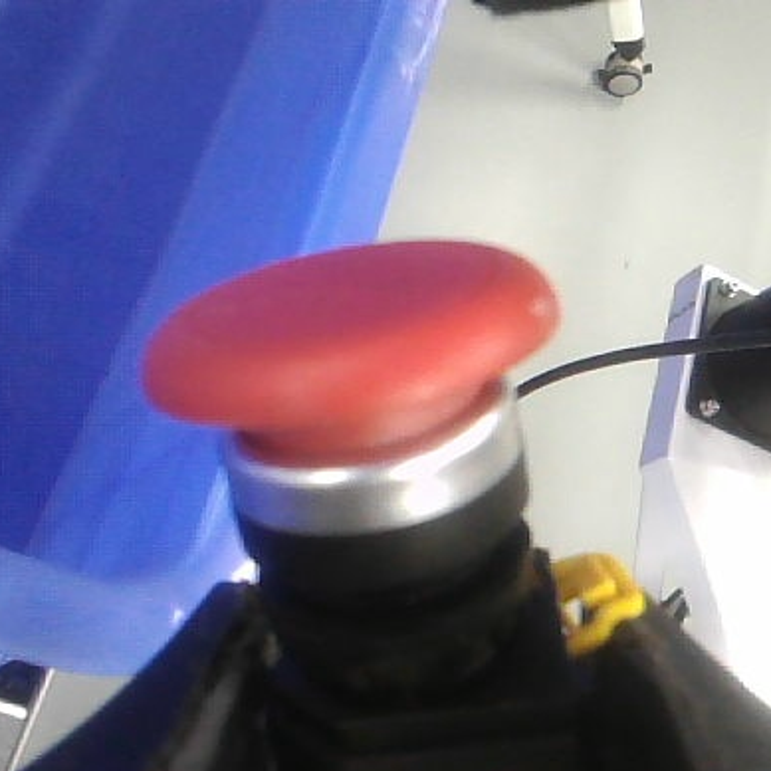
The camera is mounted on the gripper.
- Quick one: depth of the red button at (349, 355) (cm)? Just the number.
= 8.2
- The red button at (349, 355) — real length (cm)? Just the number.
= 3.8
